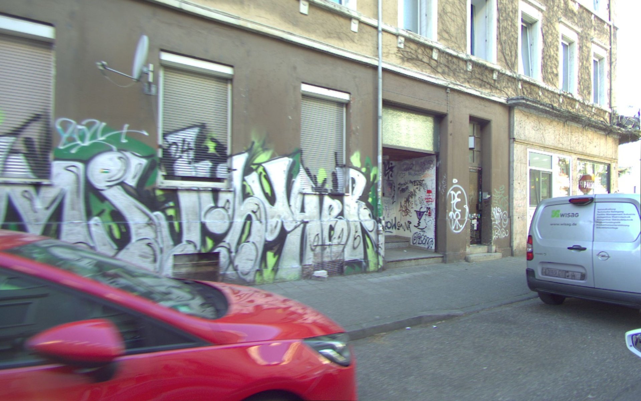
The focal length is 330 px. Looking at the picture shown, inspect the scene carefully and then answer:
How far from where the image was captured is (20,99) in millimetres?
4436

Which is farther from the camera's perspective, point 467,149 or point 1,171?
point 467,149

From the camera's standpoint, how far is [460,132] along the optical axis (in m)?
8.79

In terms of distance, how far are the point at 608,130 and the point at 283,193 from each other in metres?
13.7

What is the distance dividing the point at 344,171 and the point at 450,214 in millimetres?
3460

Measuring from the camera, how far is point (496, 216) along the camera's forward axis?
9.54 meters

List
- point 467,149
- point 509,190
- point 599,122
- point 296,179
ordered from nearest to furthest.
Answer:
point 296,179 < point 509,190 < point 467,149 < point 599,122

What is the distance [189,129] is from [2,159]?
7.88 feet

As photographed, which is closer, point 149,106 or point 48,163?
point 48,163

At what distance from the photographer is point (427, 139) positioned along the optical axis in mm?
8719

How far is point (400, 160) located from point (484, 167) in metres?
2.41

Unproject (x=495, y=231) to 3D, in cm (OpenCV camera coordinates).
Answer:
(505, 79, 962)

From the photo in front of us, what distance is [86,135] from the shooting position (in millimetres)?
4640

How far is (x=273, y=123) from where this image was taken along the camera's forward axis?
6.09 meters

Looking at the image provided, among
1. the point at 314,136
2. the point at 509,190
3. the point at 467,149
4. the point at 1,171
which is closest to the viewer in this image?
the point at 1,171

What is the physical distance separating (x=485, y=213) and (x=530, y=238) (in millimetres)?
4292

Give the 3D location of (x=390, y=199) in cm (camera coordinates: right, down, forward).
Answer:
(208, -8, 1009)

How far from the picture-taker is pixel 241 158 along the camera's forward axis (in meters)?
5.78

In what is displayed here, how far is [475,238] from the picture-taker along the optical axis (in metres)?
9.58

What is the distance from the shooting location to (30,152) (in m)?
4.48

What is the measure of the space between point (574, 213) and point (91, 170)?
7.10 meters

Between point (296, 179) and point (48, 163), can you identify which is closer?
point (48, 163)

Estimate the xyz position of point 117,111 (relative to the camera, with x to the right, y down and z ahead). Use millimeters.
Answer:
(-2998, -1285, 4803)
